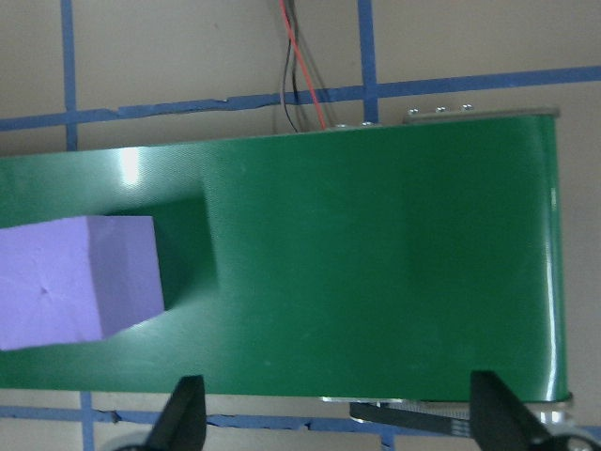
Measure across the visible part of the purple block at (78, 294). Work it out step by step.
True size ~ 6.2 cm
Edge pixels: (70, 218), (83, 341)
Size in the image = sqrt((83 - 70)**2 + (341 - 218)**2) = 124 px
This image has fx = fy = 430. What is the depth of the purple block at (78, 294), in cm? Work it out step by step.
Distance = focal length * true size / size in the image = 430 * 6.2 / 124 = 21.5 cm
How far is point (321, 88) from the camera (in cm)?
31.6
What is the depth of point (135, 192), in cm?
26.1
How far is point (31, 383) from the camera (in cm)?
27.5
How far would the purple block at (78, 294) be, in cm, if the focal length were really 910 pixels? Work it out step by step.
Distance = focal length * true size / size in the image = 910 * 6.2 / 124 = 45.5 cm
